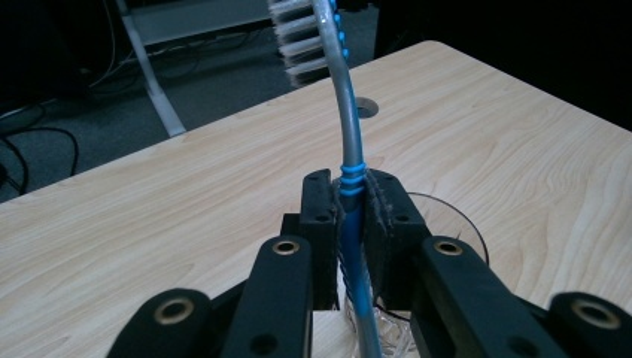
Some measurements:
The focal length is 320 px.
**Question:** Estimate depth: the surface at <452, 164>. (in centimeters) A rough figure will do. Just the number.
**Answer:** 37

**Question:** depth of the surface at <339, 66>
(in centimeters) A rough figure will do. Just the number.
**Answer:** 9

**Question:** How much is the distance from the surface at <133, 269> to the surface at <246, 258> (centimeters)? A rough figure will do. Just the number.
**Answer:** 10

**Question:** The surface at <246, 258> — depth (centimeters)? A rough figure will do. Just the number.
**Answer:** 29

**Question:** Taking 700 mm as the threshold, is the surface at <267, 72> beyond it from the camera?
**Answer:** Yep.

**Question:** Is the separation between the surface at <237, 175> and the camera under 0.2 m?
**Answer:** Nope.

